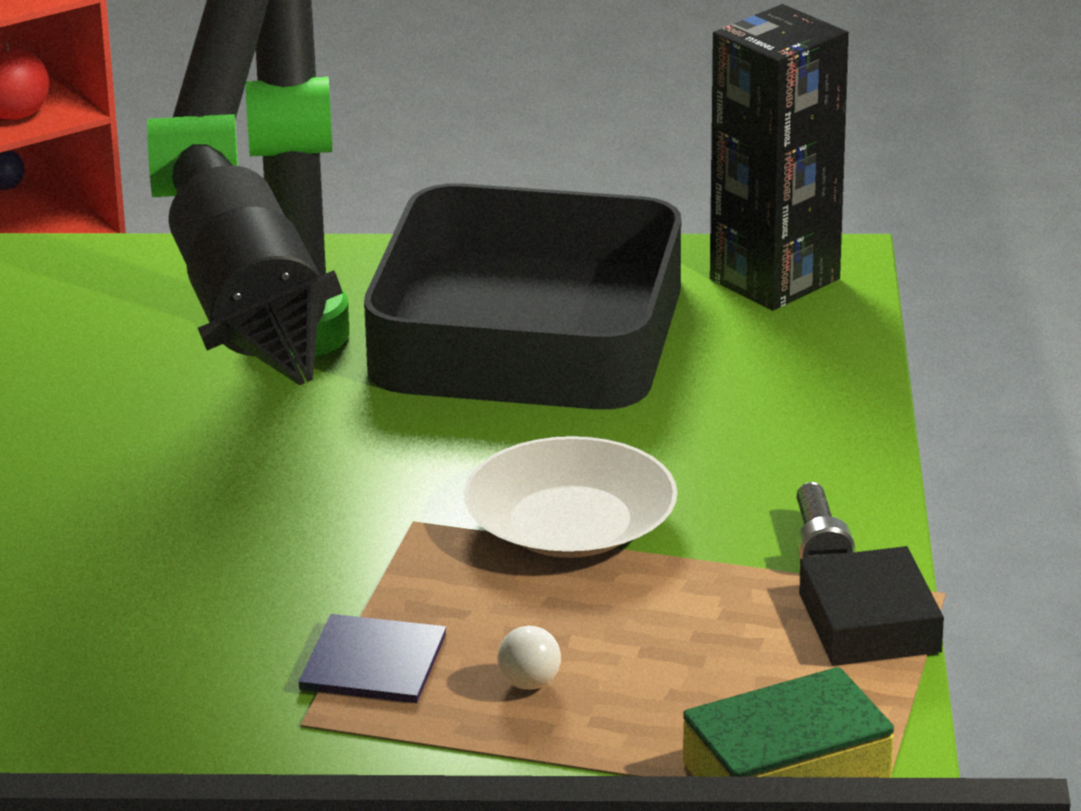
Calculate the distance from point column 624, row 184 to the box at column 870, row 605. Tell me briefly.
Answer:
1.99 m
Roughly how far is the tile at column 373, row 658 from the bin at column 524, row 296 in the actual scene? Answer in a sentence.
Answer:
It's about 0.50 m.
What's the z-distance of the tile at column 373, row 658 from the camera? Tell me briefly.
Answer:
About 2.27 m.
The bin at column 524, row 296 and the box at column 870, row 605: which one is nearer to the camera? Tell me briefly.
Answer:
Closer: the box
